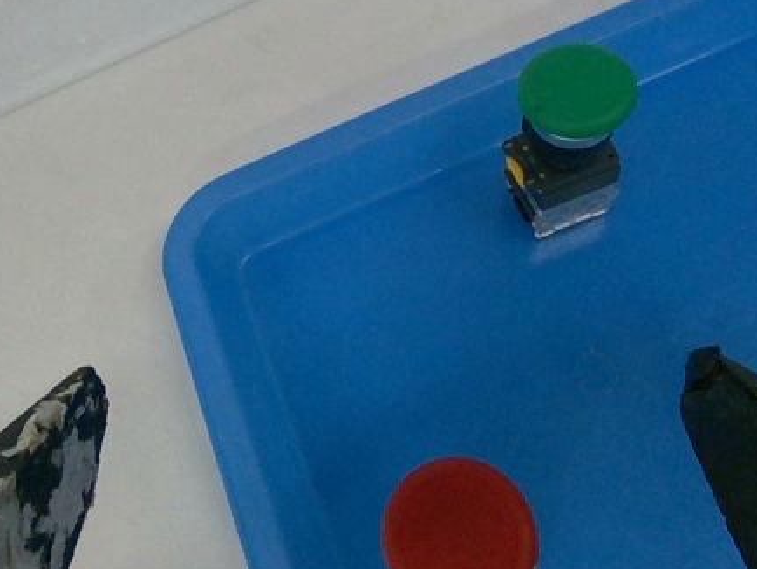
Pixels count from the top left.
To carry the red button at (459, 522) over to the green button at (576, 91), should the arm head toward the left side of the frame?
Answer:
No
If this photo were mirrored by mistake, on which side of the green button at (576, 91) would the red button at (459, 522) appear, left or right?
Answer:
Right
